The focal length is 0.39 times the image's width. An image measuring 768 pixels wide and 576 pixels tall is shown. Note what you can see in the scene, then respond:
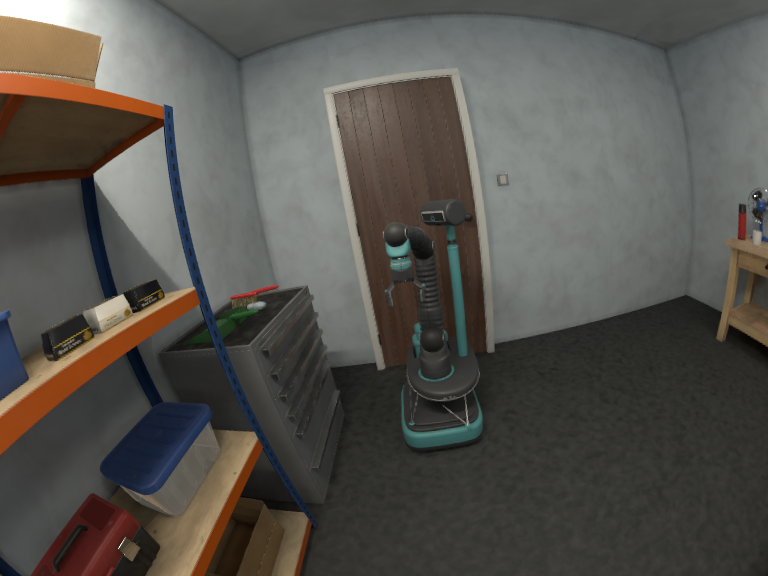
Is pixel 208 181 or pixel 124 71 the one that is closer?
pixel 124 71

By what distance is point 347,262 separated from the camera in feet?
6.88

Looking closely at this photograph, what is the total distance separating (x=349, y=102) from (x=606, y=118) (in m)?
2.02

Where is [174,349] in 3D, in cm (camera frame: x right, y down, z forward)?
(-81.4, 23.9, 94.5)

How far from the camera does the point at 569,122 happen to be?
170.3cm

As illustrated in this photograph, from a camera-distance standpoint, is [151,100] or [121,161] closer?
[121,161]

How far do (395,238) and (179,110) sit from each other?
1333 millimetres

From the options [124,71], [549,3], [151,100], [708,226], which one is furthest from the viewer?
[708,226]

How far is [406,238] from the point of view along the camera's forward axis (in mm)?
913

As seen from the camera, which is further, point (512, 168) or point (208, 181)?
point (512, 168)

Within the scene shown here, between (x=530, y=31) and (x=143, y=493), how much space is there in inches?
124.19

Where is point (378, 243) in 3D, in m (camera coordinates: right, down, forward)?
(-0.036, -0.292, 1.944)

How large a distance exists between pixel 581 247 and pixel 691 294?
1738mm

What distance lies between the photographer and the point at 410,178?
182.2 cm

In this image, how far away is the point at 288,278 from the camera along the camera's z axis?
2.15 metres

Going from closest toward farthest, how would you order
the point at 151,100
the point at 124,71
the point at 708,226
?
the point at 124,71
the point at 151,100
the point at 708,226

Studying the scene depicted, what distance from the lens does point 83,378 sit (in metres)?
0.29

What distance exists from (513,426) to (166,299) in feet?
5.29

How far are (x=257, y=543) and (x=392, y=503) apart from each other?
0.61 metres

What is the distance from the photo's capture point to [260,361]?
0.91 m

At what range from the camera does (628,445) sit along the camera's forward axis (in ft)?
3.15

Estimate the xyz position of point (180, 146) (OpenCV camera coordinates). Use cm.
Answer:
(-101.0, -70.2, 112.3)

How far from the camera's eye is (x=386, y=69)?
167.9cm
